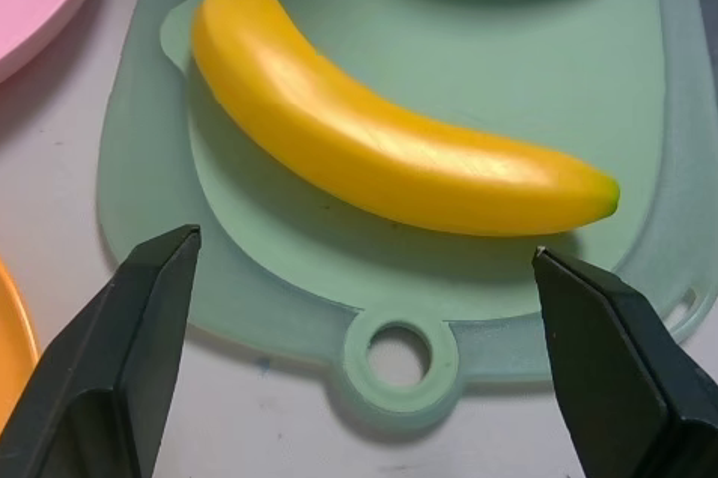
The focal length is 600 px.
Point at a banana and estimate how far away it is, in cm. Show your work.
Location: (416, 170)
Opposite edges: (196, 13), (546, 234)
Size in the image = √((546 - 196)² + (234 - 13)²) = 414 px
Real size ≈ 13.5 cm
Distance = focal length · real size / size in the image = 600 · 13.5 / 414 = 19.6 cm
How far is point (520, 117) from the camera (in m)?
0.22
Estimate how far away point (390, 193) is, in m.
0.18
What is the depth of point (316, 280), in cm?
19.2
